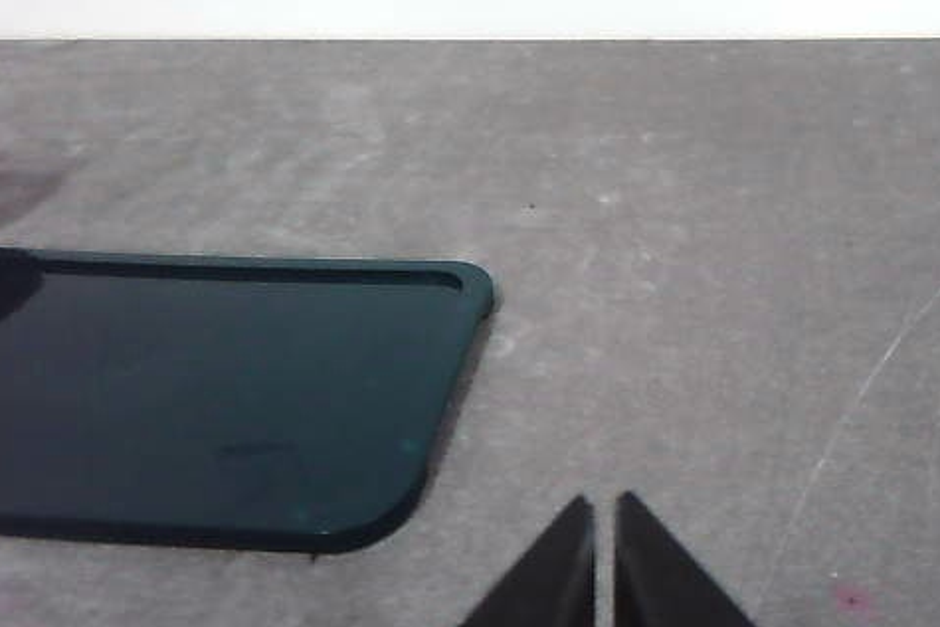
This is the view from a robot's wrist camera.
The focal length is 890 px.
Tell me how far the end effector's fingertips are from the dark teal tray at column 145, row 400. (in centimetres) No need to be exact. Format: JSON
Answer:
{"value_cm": 27}
